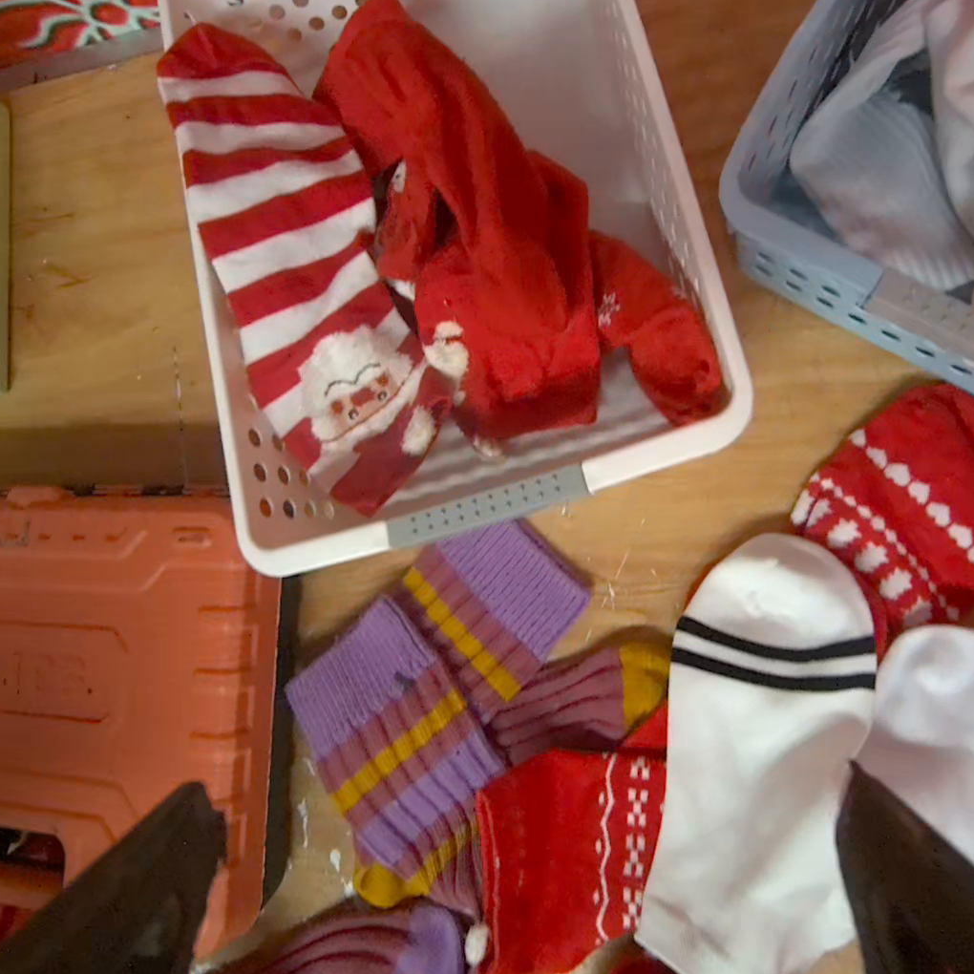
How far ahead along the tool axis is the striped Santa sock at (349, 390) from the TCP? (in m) 0.22 m forward.
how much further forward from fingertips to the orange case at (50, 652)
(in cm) Approximately 18 cm.
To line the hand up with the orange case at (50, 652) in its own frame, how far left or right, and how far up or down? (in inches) The alignment correction needed for the orange case at (50, 652) in the end effector's frame is 9 in to the left and 5 in down.
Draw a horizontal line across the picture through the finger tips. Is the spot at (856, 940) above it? No.
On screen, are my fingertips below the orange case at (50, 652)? Yes.
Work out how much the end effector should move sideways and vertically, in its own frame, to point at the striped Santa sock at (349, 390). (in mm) It's 87 mm to the left and 24 mm down.
